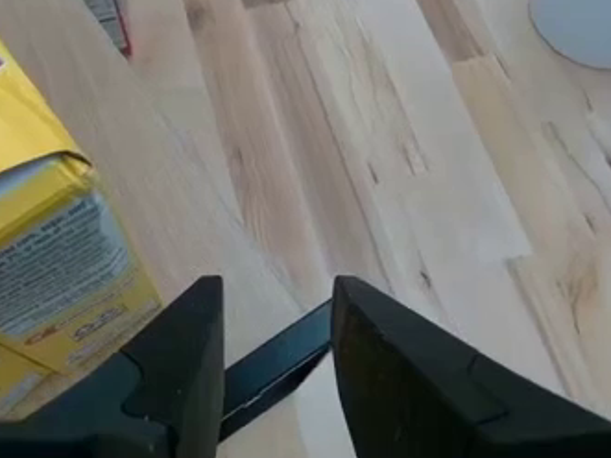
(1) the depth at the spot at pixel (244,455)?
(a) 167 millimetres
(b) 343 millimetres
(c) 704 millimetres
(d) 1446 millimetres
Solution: (b)
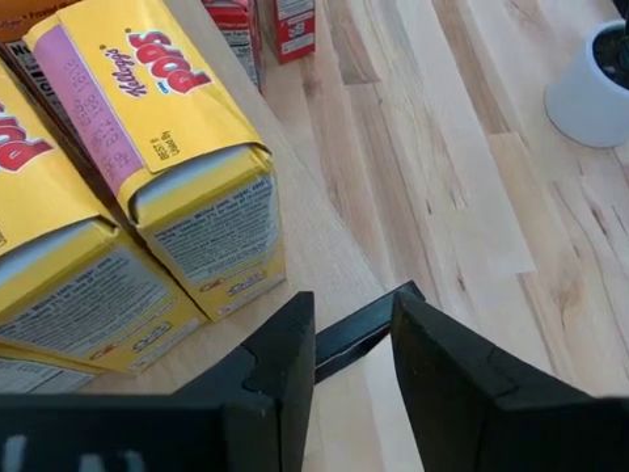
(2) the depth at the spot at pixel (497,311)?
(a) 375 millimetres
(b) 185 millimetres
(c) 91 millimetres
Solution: (a)
